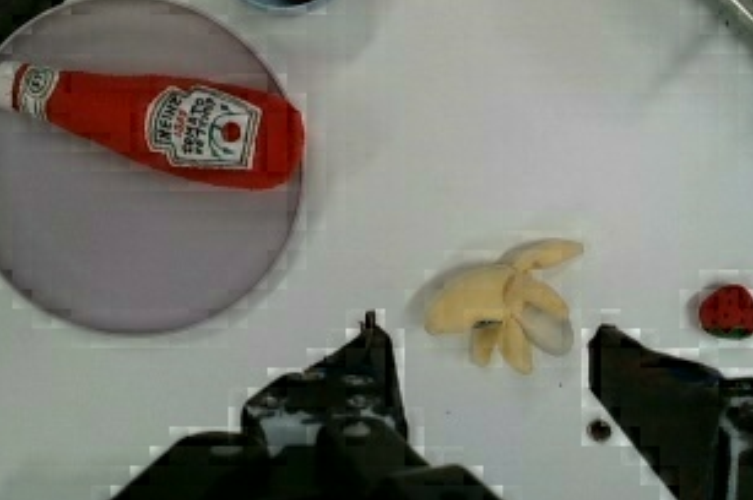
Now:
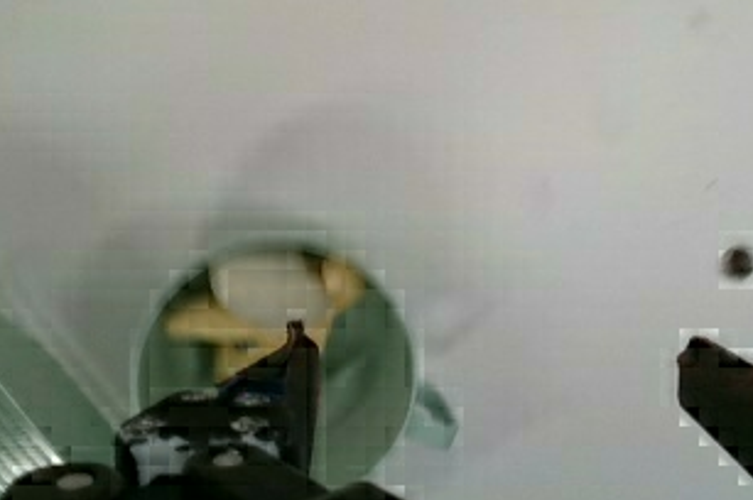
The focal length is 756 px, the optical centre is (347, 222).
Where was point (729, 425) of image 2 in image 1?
on the gripper
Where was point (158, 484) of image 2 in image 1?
on the gripper
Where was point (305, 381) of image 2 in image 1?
on the gripper
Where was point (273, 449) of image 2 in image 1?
on the gripper
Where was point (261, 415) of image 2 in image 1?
on the gripper
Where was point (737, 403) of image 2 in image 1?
on the gripper
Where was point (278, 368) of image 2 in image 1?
on the gripper
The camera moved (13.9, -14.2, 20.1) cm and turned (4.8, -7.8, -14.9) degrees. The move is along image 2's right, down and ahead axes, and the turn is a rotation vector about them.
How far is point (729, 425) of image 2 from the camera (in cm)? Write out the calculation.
In image 1: it moves with the camera, so can't triangulate
Estimated depth ≈ 14.9 cm
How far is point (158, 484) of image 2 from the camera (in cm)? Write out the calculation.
In image 1: it moves with the camera, so can't triangulate
Estimated depth ≈ 10.5 cm
